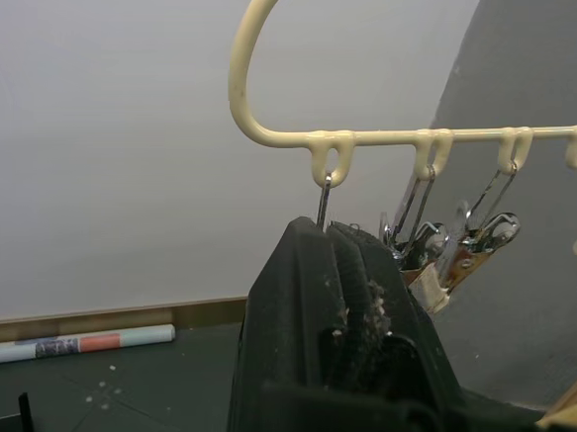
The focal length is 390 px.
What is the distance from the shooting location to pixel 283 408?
0.057 m

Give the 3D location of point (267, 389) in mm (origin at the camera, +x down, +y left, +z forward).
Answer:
(27, 3, 60)

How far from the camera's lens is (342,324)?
0.066m

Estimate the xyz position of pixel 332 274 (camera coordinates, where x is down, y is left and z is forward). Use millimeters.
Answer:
(11, -8, 73)

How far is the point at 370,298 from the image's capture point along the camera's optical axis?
69 mm

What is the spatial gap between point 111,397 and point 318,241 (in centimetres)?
101.5

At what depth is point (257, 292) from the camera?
0.076m

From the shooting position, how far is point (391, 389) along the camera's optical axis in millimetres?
65

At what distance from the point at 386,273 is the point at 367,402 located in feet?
0.079

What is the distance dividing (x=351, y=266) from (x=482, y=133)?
129mm

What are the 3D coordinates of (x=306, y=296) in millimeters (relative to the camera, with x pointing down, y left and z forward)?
(14, -3, 67)

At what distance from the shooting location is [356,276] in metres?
0.073

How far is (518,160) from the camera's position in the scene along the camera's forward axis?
0.164m

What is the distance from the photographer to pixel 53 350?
0.904 meters

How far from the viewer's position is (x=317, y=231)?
0.277 feet
